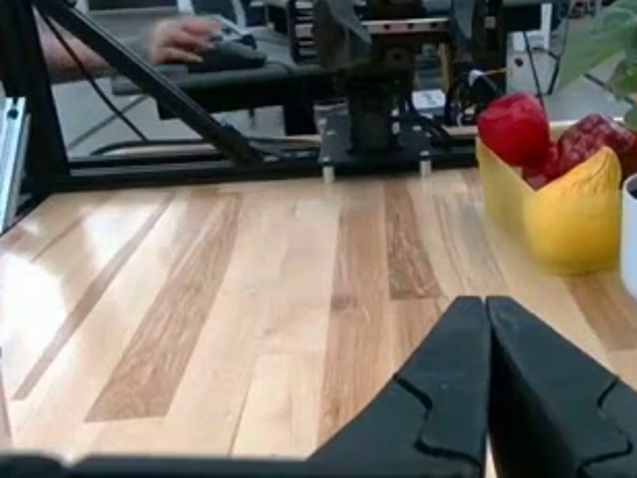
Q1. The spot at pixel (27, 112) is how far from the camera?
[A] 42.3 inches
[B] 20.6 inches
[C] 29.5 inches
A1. C

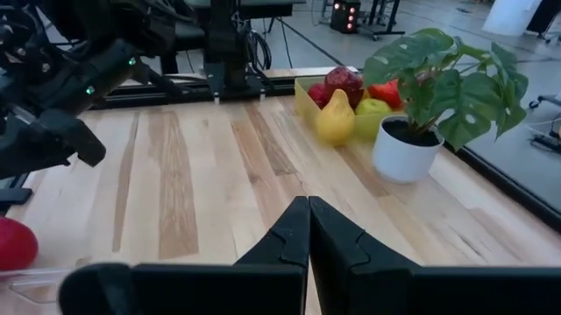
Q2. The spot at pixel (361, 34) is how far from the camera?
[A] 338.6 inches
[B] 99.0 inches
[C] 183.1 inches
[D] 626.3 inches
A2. C

